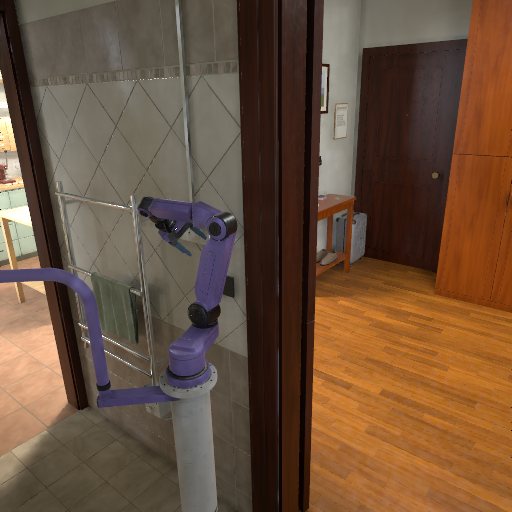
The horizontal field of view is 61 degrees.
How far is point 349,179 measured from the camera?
4.801m

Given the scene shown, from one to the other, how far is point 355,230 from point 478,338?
166.8 centimetres

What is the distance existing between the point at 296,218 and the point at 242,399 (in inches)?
30.17

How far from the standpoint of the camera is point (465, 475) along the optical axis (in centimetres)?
209.2

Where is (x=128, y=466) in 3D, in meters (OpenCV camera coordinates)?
(-0.642, 1.060, 2.185)

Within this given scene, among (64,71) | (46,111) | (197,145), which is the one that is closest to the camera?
(197,145)

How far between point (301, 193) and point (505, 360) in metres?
2.428

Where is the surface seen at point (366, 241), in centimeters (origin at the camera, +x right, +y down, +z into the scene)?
(124.7, -16.4, 489.5)

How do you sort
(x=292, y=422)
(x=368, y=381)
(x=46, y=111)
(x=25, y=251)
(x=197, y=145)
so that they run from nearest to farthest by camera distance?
1. (x=197, y=145)
2. (x=292, y=422)
3. (x=46, y=111)
4. (x=368, y=381)
5. (x=25, y=251)

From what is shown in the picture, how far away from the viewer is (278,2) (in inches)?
44.58

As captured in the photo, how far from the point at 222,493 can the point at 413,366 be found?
1.594 metres

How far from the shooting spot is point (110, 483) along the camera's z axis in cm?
209.0

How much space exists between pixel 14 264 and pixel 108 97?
279.7 centimetres

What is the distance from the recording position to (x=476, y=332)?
131.75 inches

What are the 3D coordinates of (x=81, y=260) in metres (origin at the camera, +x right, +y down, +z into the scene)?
(-0.879, 0.023, 2.184)

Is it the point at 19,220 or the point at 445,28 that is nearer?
the point at 19,220

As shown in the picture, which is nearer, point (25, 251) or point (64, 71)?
point (64, 71)

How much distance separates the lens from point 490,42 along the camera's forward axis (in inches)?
125.68

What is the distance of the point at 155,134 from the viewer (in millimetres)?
1575

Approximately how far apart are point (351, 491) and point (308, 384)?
72.3 cm

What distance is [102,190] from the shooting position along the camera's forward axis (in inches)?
74.41

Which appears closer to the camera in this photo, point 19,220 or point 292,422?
point 292,422

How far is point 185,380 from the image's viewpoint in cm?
118.8
